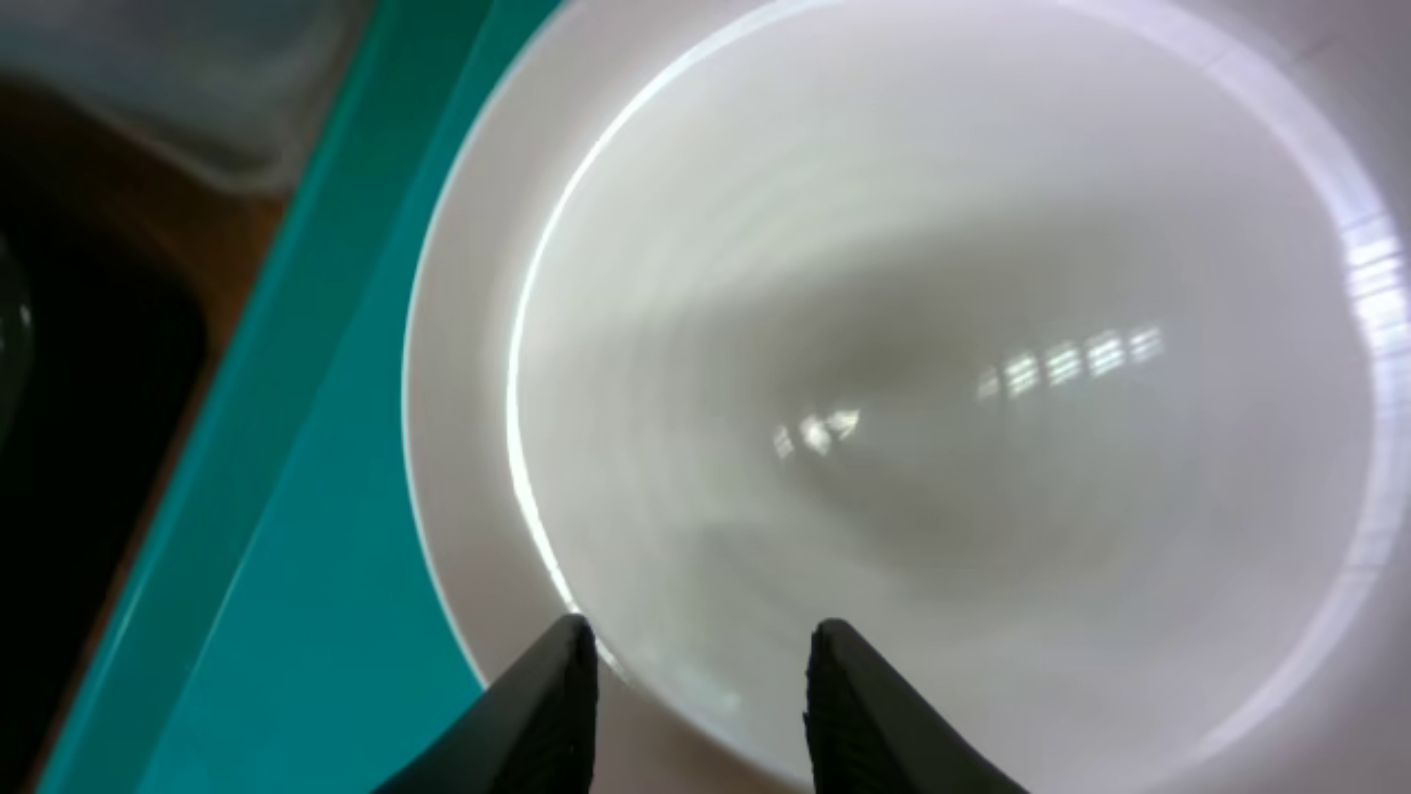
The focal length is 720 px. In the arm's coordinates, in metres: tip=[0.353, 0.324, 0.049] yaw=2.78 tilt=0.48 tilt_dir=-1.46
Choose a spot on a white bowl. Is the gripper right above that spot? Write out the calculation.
White bowl: at (909, 327)
Spot straight below the gripper: (741, 589)
Error right in the image ≈ 0.028 m
Error up in the image ≈ 0.047 m
Image right, in the arm's axes = (cos(yaw), sin(yaw)) = (cos(2.78), sin(2.78)) = (-0.935, 0.354)
Image up, in the arm's axes = (-sin(yaw), cos(yaw)) = (-0.354, -0.935)
Move = error right · image right + error up · image up = 0.028 · (-0.935, 0.354) + 0.047 · (-0.354, -0.935) = (-0.043, -0.034) m
Target = tip + move = (0.353, 0.324) + (-0.043, -0.034) = (0.310, 0.290) m
Length of the move = √((-0.043)² + (-0.034)²) = 0.055 m
Lined up (within 0.02 m)? 0.055 ≥ 0.02, so no
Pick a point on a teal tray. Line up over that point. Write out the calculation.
Teal tray: at (276, 680)
Spot straight below the gripper: (741, 589)
Error right in the image ≈ -0.121 m
Error up in the image ≈ -0.037 m
Image right, in the arm's axes = (cos(yaw), sin(yaw)) = (cos(2.78), sin(2.78)) = (-0.935, 0.354)
Image up, in the arm's axes = (-sin(yaw), cos(yaw)) = (-0.354, -0.935)
Move = error right · image right + error up · image up = -0.121 · (-0.935, 0.354) + (-0.037) · (-0.354, -0.935) = (0.126, -0.008) m
Target = tip + move = (0.353, 0.324) + (0.126, -0.008) = (0.479, 0.316) m
Length of the move = √(0.126² + (-0.008)²) = 0.126 m
Lined up before the move (within 0.02 m)? 0.126 ≥ 0.02, so no
